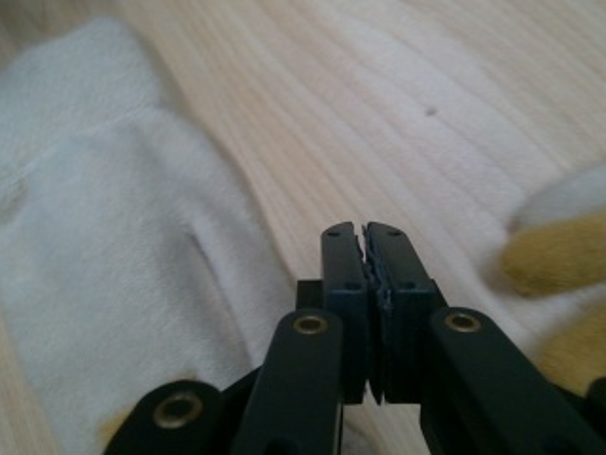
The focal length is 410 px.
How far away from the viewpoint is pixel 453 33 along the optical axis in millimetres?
154

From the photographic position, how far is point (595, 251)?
11.3 cm

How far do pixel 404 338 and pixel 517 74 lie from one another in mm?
121

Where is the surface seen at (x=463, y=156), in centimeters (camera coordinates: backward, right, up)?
(-14.1, 5.6, 2.5)

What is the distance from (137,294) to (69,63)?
3.67 inches

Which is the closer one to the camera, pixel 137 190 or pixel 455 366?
pixel 455 366

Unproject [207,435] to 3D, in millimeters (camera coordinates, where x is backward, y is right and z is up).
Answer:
(-51, -12, -26)

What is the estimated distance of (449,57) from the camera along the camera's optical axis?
0.152 meters

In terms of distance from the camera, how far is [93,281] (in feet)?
0.445

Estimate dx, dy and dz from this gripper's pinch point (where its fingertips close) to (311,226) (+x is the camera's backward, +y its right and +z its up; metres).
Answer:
(-0.031, -0.012, 0.007)

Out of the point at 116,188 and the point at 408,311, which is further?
the point at 116,188

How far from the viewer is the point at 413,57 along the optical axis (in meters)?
0.154

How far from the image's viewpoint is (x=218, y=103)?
0.531 feet

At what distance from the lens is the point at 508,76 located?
0.479 feet

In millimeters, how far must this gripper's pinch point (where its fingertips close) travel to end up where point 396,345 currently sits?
41

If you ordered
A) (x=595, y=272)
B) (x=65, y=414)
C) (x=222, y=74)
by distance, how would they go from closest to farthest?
(x=595, y=272)
(x=65, y=414)
(x=222, y=74)

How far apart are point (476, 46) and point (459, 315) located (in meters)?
0.123

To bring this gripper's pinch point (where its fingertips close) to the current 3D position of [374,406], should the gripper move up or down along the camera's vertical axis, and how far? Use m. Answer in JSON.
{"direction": "down", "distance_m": 0.048}

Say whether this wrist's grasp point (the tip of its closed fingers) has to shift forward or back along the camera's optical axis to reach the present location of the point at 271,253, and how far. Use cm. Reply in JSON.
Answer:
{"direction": "forward", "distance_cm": 3.0}

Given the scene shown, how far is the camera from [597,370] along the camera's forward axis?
0.109 metres

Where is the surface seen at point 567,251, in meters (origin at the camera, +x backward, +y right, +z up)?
(-0.113, 0.076, -0.007)

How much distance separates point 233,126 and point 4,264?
0.310 feet

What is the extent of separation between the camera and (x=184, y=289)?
0.432 feet

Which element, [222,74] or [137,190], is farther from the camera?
[222,74]

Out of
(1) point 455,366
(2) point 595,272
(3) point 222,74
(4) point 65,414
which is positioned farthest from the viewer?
(3) point 222,74

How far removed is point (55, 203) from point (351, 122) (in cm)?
10.6

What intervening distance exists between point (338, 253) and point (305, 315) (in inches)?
0.82
